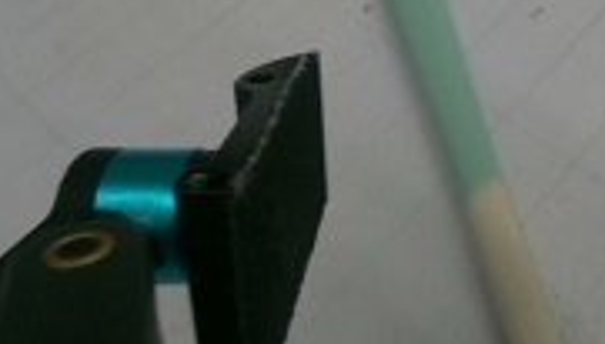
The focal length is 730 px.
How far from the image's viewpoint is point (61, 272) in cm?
6.9

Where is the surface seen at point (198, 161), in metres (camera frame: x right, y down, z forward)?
(-0.011, -0.001, 0.081)

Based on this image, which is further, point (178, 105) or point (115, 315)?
point (178, 105)

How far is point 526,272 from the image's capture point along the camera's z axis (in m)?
0.14

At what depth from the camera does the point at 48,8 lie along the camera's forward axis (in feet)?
0.69

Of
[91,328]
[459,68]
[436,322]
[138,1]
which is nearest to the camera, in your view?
[91,328]

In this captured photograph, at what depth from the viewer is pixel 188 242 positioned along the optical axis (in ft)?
0.24

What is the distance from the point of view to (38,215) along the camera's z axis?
17.5 cm

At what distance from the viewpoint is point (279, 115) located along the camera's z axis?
3.31 inches

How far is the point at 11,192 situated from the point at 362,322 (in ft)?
0.29

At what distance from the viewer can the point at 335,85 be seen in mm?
178

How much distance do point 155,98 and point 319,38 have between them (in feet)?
0.14

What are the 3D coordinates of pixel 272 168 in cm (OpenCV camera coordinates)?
(-0.3, -0.1, 8.1)

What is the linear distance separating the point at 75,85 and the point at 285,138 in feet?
0.40

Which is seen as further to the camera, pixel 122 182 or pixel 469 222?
pixel 469 222

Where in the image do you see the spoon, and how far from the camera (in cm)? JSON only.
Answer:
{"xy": [462, 161], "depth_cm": 15.9}

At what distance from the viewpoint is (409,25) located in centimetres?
18.1
